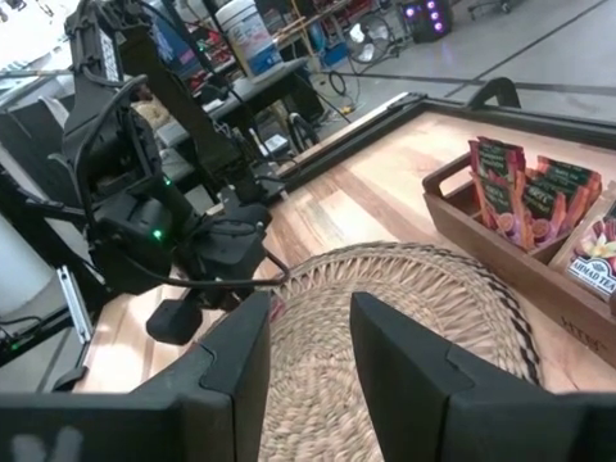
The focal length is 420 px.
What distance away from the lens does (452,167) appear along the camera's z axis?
0.447 m

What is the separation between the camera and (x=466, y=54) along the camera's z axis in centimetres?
359.1

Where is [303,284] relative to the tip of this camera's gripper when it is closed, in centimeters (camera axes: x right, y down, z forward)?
(-0.7, 4.5, 39.2)

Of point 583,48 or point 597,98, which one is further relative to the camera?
point 583,48

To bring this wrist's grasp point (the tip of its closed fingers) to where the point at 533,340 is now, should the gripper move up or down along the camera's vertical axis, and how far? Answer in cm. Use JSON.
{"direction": "down", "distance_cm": 6.2}

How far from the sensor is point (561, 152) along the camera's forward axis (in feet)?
1.622

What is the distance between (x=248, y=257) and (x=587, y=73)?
2.652 metres

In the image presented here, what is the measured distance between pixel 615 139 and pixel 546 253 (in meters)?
0.219

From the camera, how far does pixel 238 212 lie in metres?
0.485

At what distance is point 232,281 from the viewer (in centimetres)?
40.7

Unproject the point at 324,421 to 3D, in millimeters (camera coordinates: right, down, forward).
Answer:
(12, 152, 333)

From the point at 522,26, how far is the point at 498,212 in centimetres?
385.0

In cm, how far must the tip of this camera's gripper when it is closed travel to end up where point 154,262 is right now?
25.7

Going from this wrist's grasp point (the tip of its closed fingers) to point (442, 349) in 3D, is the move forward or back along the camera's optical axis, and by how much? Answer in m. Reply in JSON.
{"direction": "back", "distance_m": 0.035}

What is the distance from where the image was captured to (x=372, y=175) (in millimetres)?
676

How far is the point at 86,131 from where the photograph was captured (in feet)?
1.154

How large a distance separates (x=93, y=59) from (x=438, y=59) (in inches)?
154.62

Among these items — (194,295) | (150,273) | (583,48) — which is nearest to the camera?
(150,273)

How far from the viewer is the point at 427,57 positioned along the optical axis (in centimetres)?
404.8

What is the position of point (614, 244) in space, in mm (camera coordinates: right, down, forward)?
(193, 9, 281)

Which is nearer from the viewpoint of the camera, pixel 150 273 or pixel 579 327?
pixel 579 327

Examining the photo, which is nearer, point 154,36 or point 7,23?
point 154,36

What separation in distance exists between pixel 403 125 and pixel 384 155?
110mm

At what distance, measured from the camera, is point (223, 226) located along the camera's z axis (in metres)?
0.424

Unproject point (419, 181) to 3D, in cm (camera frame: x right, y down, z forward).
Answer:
(15.1, -6.8, 59.0)

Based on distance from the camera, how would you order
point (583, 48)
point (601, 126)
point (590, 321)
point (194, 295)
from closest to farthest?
point (590, 321), point (194, 295), point (601, 126), point (583, 48)

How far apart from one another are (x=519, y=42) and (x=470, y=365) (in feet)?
12.326
